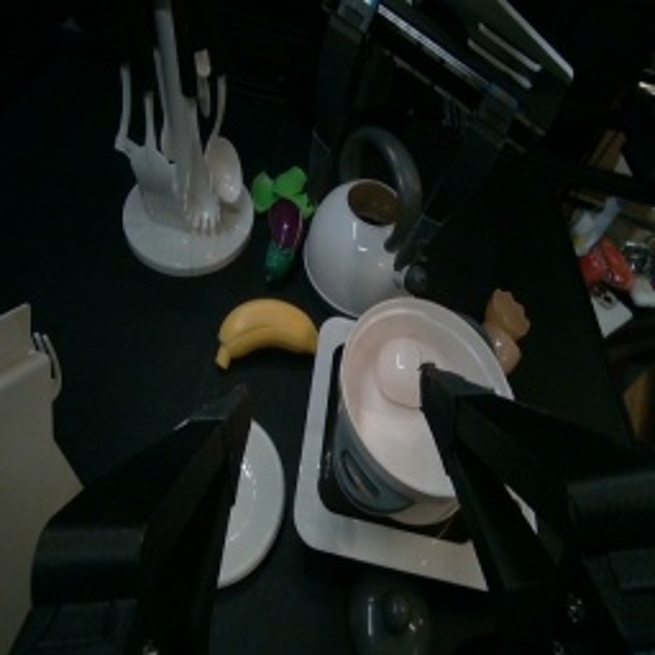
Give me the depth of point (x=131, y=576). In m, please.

0.068

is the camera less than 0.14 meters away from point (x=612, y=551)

yes

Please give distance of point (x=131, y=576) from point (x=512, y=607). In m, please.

0.088

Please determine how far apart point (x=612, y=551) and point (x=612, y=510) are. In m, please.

0.006

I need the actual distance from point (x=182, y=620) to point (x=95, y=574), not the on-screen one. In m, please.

0.037

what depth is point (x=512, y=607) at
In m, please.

0.099

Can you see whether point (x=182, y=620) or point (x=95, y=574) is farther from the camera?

point (x=182, y=620)

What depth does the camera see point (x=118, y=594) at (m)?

0.069

